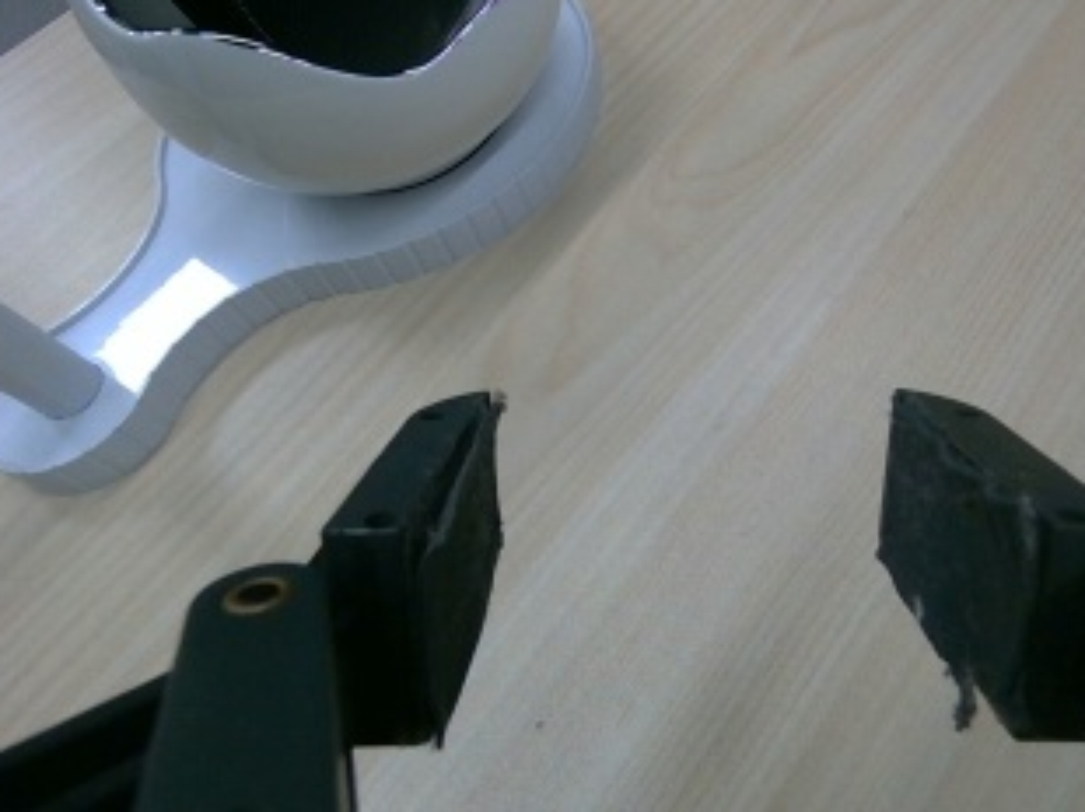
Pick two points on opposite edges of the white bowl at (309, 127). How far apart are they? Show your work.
True size ~ 10.6 cm
Opposite edges: (120, 82), (530, 82)
Size in the image = 530 - 120 = 410 px
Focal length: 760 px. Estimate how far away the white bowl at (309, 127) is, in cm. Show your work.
Distance from the camera = focal length * true size / size in the image = 760 * 10.6 / 410 = 19.6 cm
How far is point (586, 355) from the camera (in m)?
0.219
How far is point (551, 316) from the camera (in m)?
0.228
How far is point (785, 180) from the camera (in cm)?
24.2
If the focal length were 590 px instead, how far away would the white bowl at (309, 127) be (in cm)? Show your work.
Distance from the camera = focal length * true size / size in the image = 590 * 10.6 / 410 = 15.3 cm
